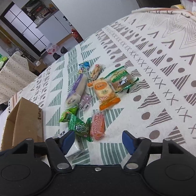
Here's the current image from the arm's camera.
Question: Give your best guess for how wide the pink pack at column 97, row 124 is. I need it in m. Format: JSON
Answer: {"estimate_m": 0.030}

Question: How far is the cardboard box at column 23, row 123 to the pink pack at column 97, row 124 (m)? Format: JSON
Answer: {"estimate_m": 0.219}

Question: Give the true size of the pink pack at column 97, row 124 along its longest axis. I need it in m. Format: JSON
Answer: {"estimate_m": 0.059}

Question: depth of the pink pack at column 97, row 124
I need it in m. Format: JSON
Answer: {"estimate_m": 0.234}

Question: I'd like the distance from the camera to the orange pack at column 104, row 93. I need it in m. Format: JSON
Answer: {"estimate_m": 0.261}

Question: The patterned cloth at column 173, row 71 is how far from the camera (m)? Format: JSON
Answer: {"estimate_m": 0.212}

